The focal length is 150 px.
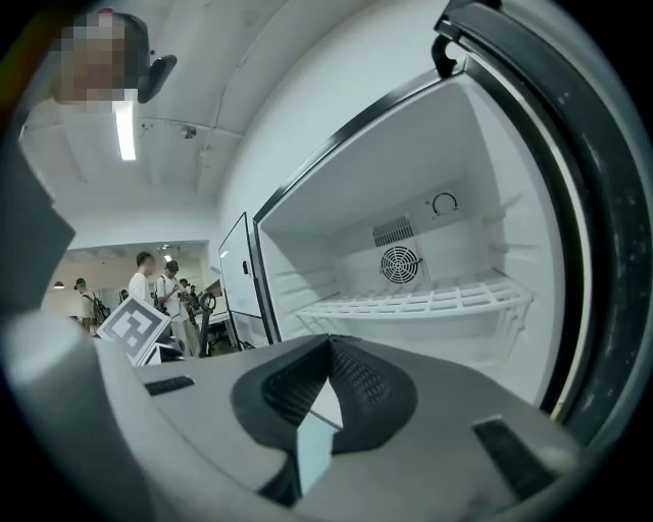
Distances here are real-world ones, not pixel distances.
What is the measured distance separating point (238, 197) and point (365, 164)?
6.667 ft

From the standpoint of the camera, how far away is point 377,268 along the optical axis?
0.35 meters

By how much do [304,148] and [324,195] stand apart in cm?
88.7

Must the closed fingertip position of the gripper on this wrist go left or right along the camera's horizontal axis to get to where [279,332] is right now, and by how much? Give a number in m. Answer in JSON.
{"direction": "left", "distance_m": 0.091}

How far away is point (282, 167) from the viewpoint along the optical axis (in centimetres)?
102.6

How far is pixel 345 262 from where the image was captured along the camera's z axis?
1.355 ft

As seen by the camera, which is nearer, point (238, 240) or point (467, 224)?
point (467, 224)

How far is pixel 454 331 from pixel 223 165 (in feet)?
10.44

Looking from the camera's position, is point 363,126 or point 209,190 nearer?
point 363,126

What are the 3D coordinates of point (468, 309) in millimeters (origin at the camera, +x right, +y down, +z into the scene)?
(133, 47, 112)

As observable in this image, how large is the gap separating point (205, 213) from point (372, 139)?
139.74 inches

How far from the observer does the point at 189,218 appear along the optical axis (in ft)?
7.54

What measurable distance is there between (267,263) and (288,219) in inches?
3.76

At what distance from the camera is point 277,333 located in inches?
11.46

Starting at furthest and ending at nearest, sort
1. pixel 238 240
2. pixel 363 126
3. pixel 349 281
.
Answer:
pixel 238 240 → pixel 349 281 → pixel 363 126

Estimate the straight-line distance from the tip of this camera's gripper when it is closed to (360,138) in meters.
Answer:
0.19

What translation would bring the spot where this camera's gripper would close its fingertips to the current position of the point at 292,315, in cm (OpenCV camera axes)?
(-6.7, 6.1, 19.8)

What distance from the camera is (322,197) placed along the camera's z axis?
0.24 m

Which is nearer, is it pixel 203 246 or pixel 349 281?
pixel 349 281

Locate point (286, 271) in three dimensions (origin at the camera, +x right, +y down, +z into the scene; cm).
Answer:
(-8.8, 2.4, 31.7)

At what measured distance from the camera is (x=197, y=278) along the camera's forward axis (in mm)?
3283

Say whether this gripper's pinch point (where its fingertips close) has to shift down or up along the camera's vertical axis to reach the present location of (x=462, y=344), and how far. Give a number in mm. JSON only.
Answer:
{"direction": "down", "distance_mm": 118}

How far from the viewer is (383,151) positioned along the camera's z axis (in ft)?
0.50

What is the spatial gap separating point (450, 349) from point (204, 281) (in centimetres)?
471.3

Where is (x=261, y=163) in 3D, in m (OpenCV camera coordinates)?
(-0.620, -0.907, 1.242)

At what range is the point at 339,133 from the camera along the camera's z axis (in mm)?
143

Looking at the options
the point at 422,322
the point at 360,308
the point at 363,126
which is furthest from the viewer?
the point at 422,322
